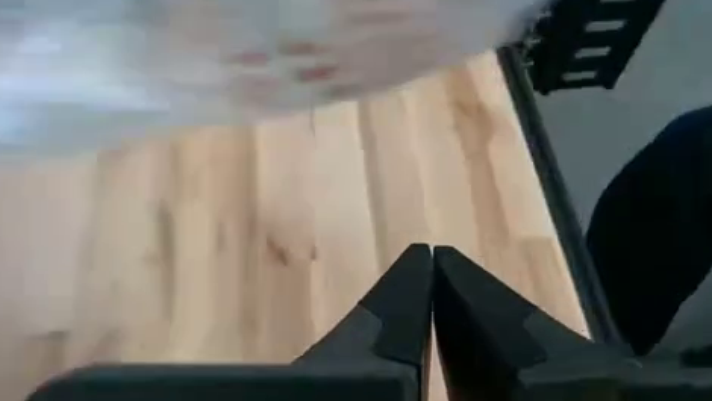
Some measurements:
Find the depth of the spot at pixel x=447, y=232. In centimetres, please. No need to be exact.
40 cm

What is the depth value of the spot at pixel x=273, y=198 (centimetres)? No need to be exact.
42 cm

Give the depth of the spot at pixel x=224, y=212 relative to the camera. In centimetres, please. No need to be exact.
42 cm

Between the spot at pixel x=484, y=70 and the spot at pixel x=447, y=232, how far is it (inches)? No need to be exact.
7 in

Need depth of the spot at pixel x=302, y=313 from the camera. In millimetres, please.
371 mm

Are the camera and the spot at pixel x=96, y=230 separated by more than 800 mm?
nope

